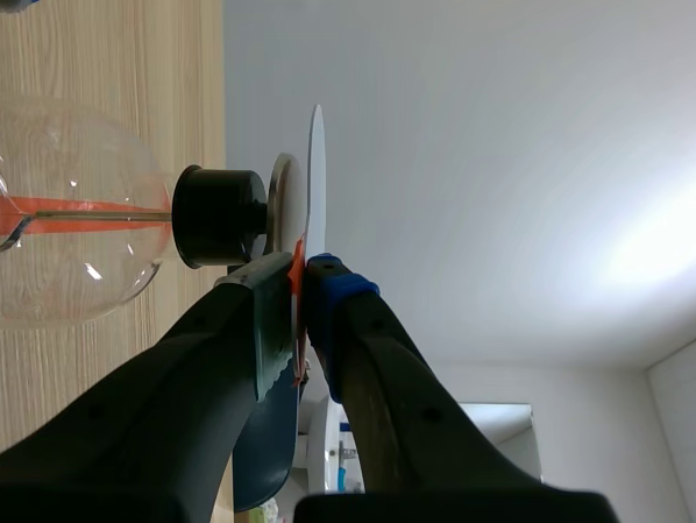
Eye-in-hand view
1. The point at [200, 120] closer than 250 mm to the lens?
nope
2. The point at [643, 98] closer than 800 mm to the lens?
nope
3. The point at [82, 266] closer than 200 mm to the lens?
yep
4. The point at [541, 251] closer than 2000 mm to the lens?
yep
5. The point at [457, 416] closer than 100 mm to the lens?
yep
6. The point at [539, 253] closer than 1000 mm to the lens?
nope
